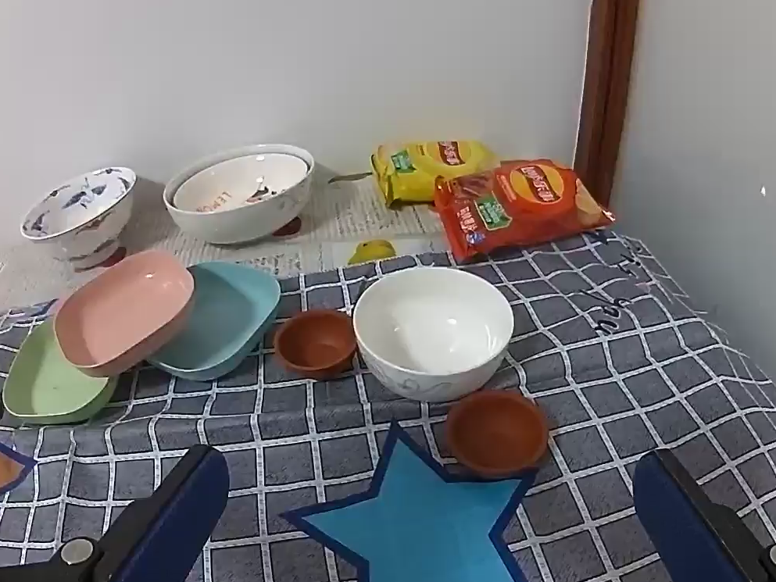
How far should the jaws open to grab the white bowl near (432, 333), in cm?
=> 11.9 cm
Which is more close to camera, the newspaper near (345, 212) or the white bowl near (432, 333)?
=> the white bowl
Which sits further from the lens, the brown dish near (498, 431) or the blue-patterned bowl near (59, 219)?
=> the blue-patterned bowl
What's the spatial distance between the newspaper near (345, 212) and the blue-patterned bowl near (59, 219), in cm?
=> 42.8 cm
